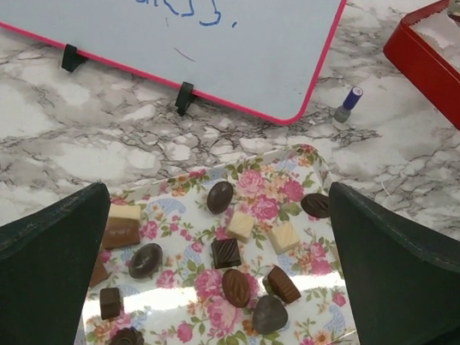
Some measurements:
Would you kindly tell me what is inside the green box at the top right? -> The box at the top right is actually red, and it seems to hold something whitish.
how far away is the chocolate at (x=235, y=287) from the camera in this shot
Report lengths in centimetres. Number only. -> 34.9
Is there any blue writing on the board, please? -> Yes, there is.
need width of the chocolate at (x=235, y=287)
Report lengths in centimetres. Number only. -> 2.6
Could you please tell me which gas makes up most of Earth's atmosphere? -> Nitrogen
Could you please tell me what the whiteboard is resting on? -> A marbled surface
